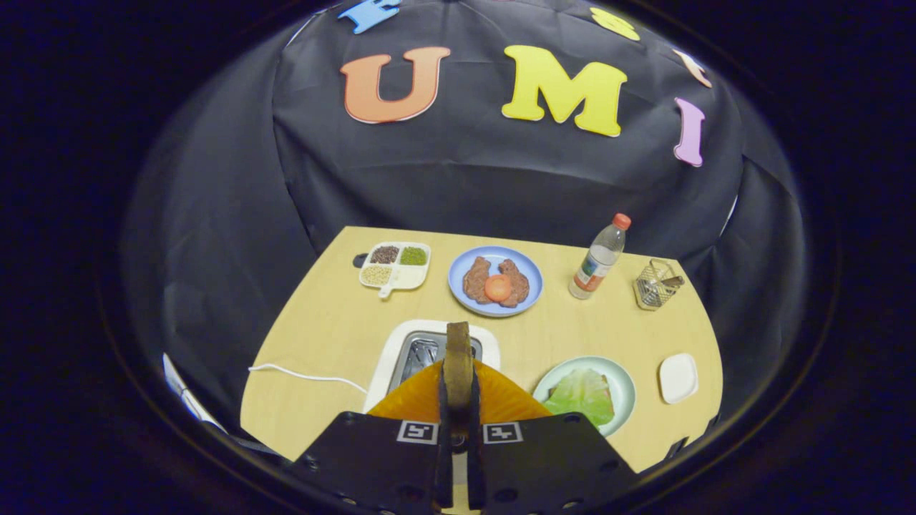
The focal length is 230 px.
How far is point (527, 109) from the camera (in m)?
0.477
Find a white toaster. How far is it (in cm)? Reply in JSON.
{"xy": [401, 350], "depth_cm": 21.4}
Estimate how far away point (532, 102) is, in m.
0.458
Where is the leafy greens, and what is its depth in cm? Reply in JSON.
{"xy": [581, 395], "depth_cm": 27.2}
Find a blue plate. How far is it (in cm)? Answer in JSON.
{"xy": [528, 267], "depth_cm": 53.2}
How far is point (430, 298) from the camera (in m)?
0.472
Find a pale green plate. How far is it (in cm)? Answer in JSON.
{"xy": [623, 378], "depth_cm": 28.9}
